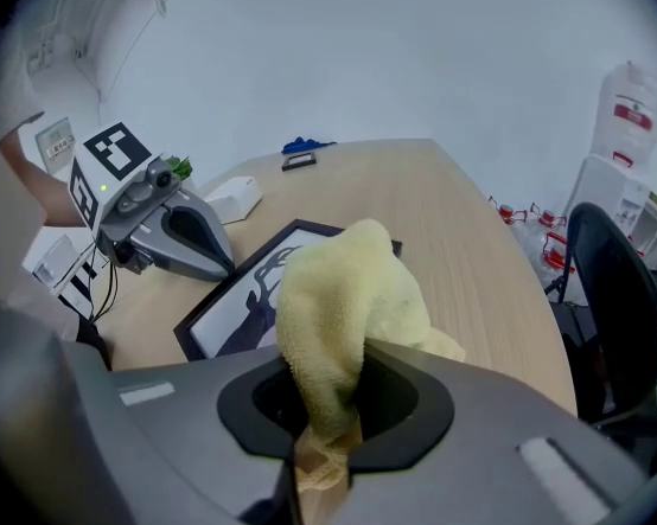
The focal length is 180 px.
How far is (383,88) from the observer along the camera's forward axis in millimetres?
521

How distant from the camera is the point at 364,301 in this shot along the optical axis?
7.9 centimetres

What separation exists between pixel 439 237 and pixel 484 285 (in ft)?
0.249

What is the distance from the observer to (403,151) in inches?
19.12

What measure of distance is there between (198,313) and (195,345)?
1.43 inches

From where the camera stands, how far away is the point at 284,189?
403 mm

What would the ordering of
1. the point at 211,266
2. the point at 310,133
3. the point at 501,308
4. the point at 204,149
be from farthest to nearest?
1. the point at 204,149
2. the point at 310,133
3. the point at 211,266
4. the point at 501,308

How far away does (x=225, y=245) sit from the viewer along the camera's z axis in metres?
0.184

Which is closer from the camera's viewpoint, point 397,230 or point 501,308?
point 501,308

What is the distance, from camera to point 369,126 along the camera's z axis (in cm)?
65.6

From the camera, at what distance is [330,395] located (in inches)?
2.97

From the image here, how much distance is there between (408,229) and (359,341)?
0.171 meters

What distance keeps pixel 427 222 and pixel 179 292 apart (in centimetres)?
34.6

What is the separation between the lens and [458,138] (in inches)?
21.73

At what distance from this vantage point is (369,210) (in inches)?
10.05

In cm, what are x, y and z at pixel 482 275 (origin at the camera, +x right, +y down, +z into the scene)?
(14.2, 1.4, 13.4)

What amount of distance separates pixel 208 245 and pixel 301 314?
154 mm

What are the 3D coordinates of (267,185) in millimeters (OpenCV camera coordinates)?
(-170, -209, 455)

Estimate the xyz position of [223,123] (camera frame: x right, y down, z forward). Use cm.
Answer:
(-61.9, -78.2, 78.7)

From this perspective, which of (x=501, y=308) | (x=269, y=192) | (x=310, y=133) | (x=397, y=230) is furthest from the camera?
(x=310, y=133)

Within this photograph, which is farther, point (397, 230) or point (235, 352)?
point (397, 230)

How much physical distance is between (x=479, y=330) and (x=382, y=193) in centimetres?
25.3

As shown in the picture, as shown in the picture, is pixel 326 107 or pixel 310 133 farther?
pixel 310 133
